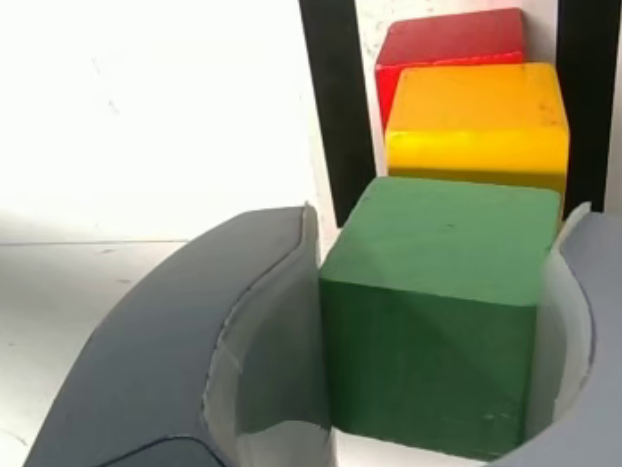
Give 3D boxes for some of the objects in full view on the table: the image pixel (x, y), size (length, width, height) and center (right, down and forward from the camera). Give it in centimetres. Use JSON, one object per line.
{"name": "yellow cube", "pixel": [496, 123], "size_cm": [3.9, 1.3, 8.4], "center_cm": [4.4, -4.0, 18.6]}

